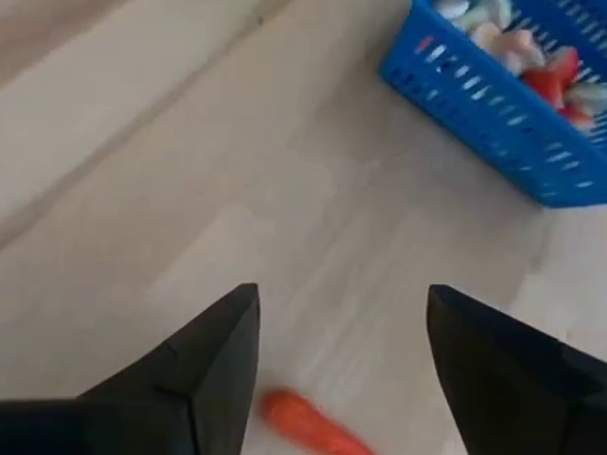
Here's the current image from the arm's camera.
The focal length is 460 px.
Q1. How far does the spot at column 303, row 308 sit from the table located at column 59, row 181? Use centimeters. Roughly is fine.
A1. 11

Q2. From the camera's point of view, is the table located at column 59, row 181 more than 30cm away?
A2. No.

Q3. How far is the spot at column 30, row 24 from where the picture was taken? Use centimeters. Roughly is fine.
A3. 18

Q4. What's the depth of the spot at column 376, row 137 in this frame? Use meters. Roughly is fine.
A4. 0.23

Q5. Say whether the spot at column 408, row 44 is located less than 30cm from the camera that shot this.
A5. Yes.

